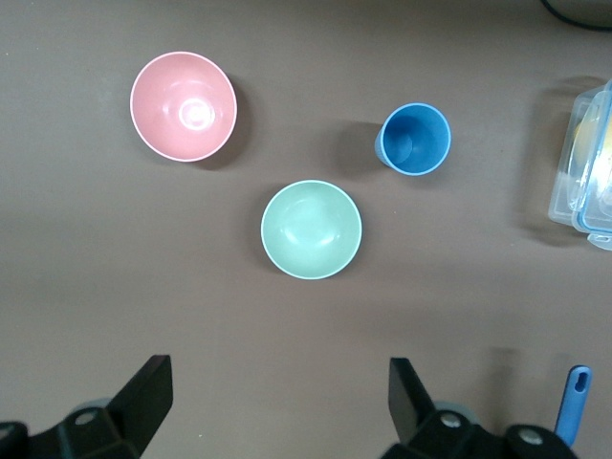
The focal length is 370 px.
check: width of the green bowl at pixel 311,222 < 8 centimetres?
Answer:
no
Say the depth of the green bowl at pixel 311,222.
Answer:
approx. 54.5 centimetres
